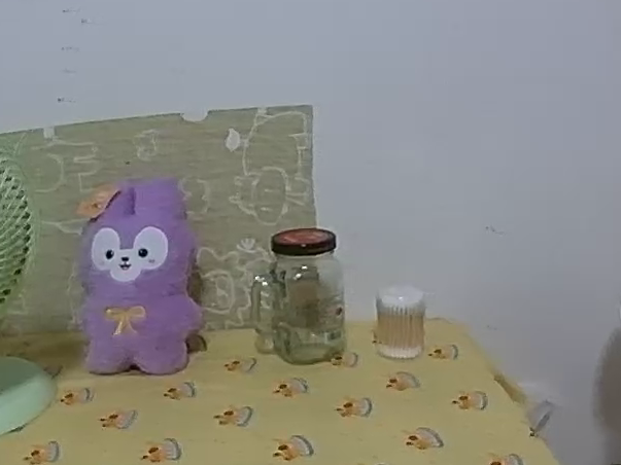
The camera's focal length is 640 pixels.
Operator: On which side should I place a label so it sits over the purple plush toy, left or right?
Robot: Left.
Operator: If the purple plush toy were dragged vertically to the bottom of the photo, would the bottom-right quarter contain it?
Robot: No.
